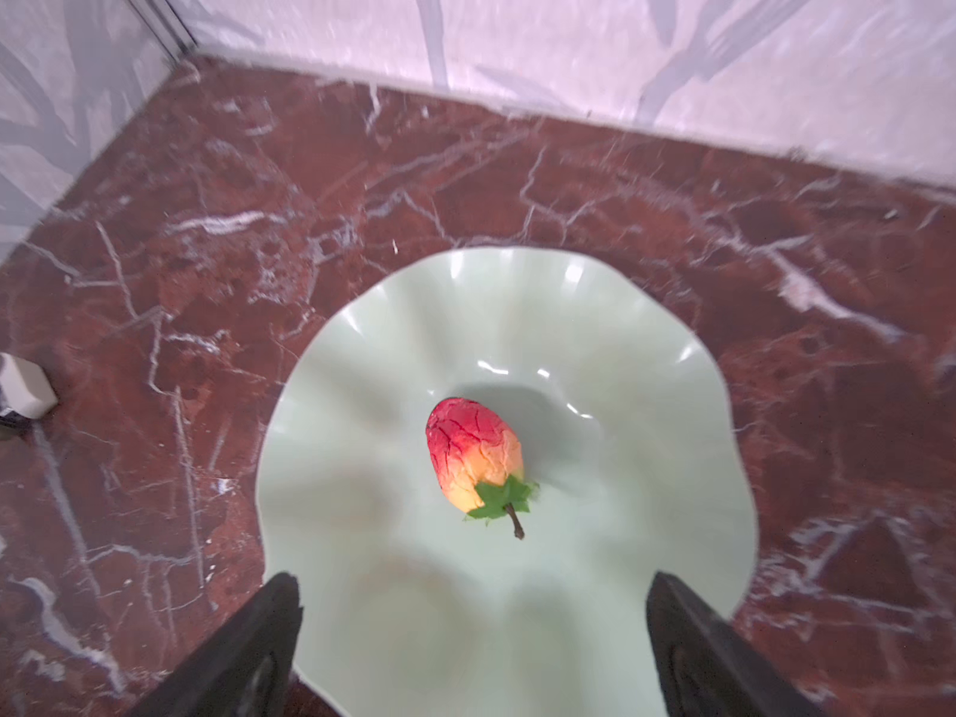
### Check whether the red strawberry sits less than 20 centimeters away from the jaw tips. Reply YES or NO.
YES.

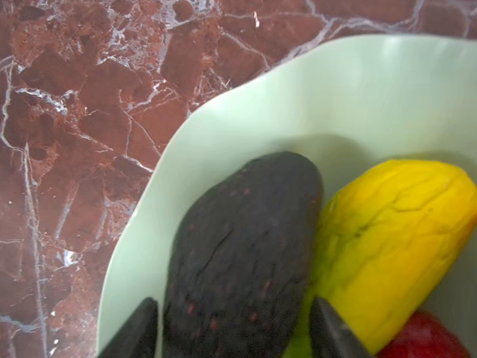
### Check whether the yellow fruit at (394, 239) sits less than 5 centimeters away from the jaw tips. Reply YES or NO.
NO.

